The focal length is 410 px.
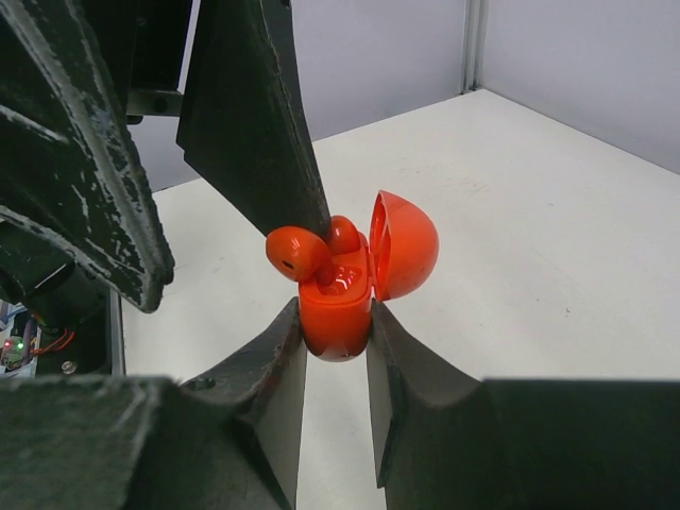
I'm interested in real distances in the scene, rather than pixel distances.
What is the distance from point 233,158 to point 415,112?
0.691m

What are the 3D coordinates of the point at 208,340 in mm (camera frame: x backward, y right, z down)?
(-421, -135, 84)

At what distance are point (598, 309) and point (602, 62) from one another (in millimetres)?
413

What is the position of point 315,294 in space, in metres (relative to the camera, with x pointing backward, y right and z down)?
(-0.112, -0.007, 0.010)

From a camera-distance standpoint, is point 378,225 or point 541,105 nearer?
point 378,225

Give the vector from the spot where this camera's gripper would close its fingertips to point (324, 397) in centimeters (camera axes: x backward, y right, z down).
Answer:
(-21.0, -1.3, 10.4)

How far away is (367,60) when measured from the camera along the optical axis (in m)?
0.756

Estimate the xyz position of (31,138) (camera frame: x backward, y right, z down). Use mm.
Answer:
(-87, -66, -25)

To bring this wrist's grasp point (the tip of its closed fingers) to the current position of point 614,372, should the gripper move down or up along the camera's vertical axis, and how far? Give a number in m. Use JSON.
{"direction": "down", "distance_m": 0.079}

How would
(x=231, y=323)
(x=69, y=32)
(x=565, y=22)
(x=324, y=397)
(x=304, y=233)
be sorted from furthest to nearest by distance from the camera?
(x=565, y=22)
(x=231, y=323)
(x=324, y=397)
(x=304, y=233)
(x=69, y=32)

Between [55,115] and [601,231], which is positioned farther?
[601,231]

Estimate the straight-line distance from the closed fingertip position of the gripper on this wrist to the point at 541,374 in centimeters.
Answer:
27.9

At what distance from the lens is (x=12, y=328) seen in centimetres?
46.2

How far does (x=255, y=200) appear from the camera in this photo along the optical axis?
130mm

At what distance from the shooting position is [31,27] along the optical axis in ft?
0.240

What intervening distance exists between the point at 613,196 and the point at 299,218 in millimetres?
536

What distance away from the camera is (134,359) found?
16.25 inches

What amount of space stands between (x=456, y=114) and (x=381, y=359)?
72.7cm

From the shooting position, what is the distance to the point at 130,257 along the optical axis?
0.264ft

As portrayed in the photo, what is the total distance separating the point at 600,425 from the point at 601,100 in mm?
738

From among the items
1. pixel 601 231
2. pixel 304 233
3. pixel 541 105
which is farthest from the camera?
pixel 541 105

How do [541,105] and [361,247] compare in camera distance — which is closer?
[361,247]

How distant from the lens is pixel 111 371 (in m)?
0.402

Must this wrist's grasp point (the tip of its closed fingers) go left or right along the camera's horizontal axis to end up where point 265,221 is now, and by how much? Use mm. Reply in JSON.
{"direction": "left", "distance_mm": 23}

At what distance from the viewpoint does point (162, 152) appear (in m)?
0.703

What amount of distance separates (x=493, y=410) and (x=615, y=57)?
0.719 m

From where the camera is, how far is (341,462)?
0.317 metres
